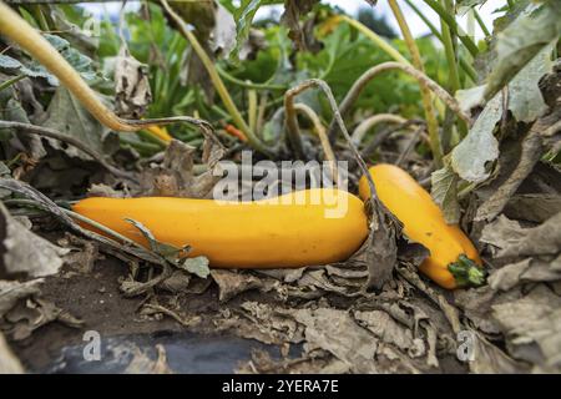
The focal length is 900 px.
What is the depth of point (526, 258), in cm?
61.7
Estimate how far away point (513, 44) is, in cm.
55.9
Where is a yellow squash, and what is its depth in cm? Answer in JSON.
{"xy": [244, 226], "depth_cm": 69.6}
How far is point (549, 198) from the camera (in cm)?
66.2
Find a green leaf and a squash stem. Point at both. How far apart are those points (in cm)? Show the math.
Green leaf: at (479, 145), depth ≈ 65.1 cm
Squash stem: at (466, 272), depth ≈ 66.3 cm
Gap in the image plane ≈ 9.3 cm
Depth gap = 66.3 − 65.1 = 1.2 cm
Total distance = √(gap in the image plane² + depth gap²) = √(9.3² + 1.2²) = 9.4 cm
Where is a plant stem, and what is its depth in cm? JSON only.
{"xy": [375, 39], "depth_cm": 88.4}
